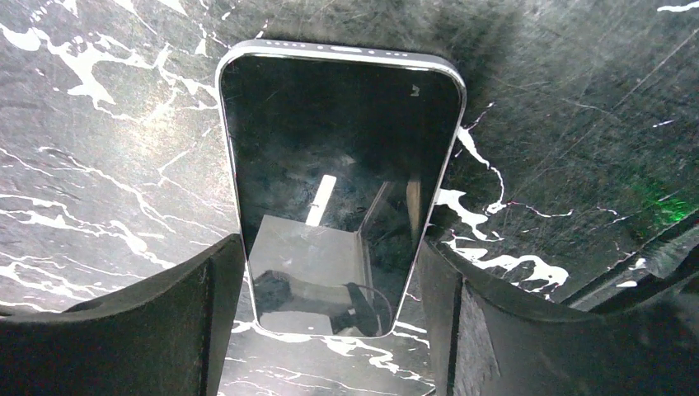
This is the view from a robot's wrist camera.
### In terms of depth, which comes first from the camera: the surface at x=9, y=270 or the surface at x=416, y=195?
The surface at x=416, y=195 is in front.

### From where the camera sits, does the surface at x=195, y=200 lie nearer than the surface at x=475, y=165?
No

### Checking: how far is the phone near x=338, y=190 from my camera right now?
I'd estimate 0.126m.

### Depth of the surface at x=533, y=301 from the viewer?
That's 0.081m.

### Find the depth of the surface at x=581, y=126.
0.110m from the camera.

### The phone near x=338, y=190 and the surface at x=663, y=142: distance?
0.105m or so.

